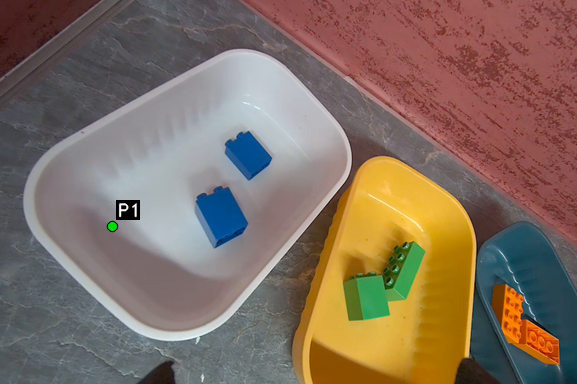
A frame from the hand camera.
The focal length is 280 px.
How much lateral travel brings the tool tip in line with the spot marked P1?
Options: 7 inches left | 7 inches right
7 inches left
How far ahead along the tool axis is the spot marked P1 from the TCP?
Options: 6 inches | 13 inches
6 inches
